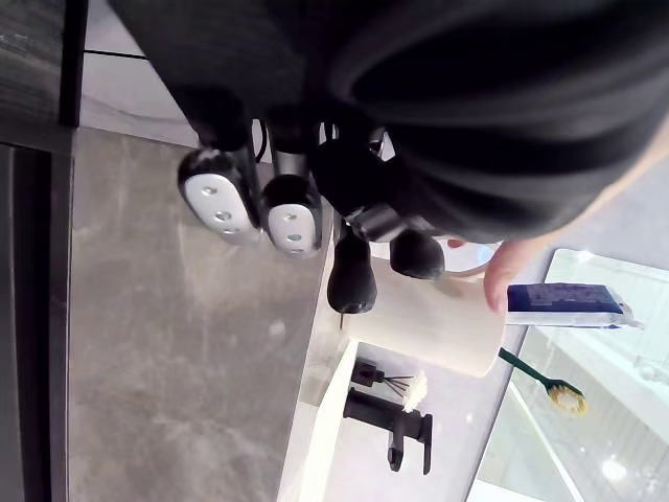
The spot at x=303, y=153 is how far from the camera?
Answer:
~0.092 meters
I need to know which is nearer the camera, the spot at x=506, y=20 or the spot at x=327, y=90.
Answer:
the spot at x=506, y=20
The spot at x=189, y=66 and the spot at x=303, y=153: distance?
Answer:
~0.036 meters
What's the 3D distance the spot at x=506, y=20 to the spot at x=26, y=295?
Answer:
~0.268 meters
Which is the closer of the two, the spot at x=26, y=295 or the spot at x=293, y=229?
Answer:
the spot at x=293, y=229
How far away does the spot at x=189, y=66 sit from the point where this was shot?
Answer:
~0.063 meters
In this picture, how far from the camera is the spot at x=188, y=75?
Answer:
~0.065 meters
